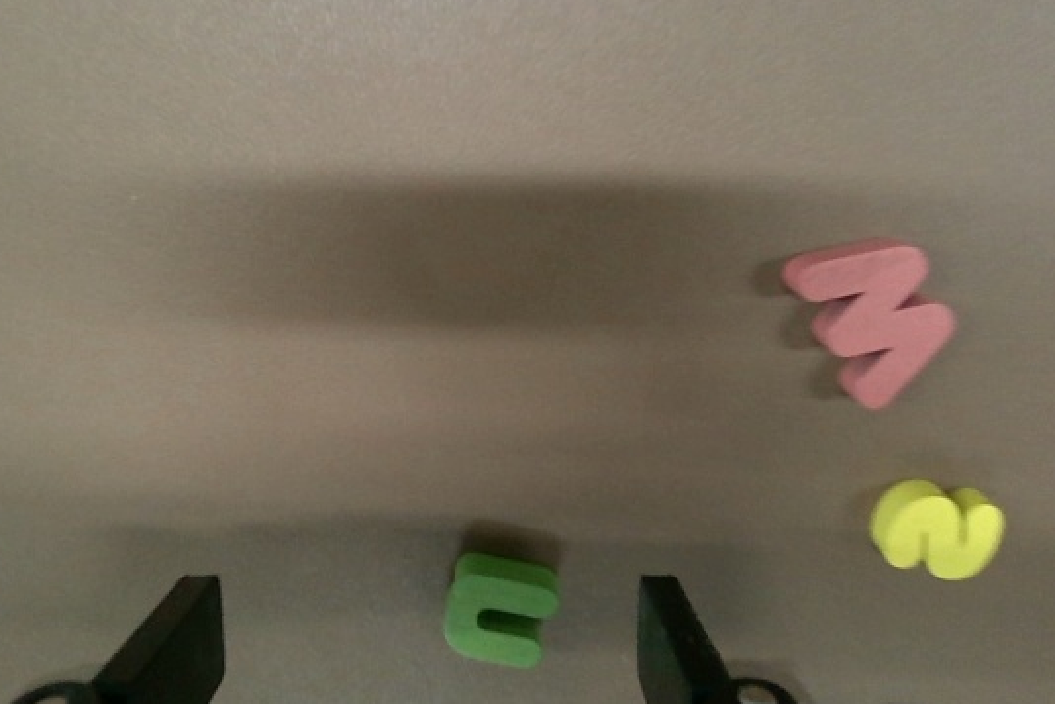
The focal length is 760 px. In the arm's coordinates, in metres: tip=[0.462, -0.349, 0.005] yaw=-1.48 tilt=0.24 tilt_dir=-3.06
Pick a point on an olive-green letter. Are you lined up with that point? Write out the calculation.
Olive-green letter: pixel (501, 606)
Where the gripper would land: (433, 560)
Gap right in the image ~ 0.015 m
Gap up in the image ~ -0.007 m
Image right, in the arm's axes = (cos(yaw), sin(yaw)) = (cos(-1.48), sin(-1.48)) = (0.091, -0.996)
Image up, in the arm's axes = (-sin(yaw), cos(yaw)) = (0.996, 0.091)
Move = gap right * image right + gap up * image up = 0.015 * (0.091, -0.996) + (-0.007) * (0.996, 0.091) = (-0.006, -0.016) m
New position = tip + move = (0.462, -0.349) + (-0.006, -0.016) = (0.456, -0.365) m
Length of the move = sqrt((-0.006)**2 + (-0.016)**2) = 0.017 m
Lined up (within 0.02 m)? 0.017 < 0.02, so yes
